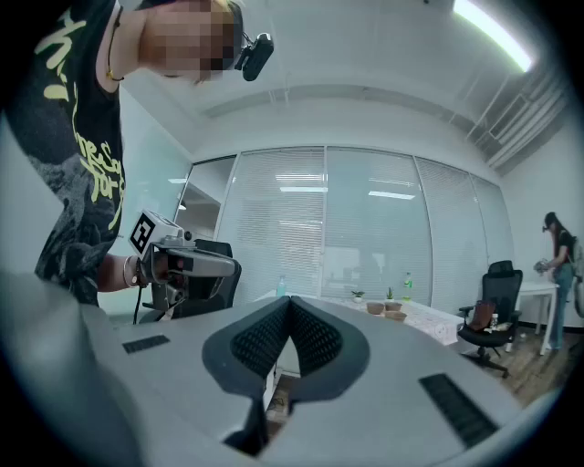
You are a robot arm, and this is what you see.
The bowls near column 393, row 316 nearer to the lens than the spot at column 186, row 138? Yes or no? Yes.
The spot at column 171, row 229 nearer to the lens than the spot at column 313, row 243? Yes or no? Yes.
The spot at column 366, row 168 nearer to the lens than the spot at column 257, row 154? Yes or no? Yes.
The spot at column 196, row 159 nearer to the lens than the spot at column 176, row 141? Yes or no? No.
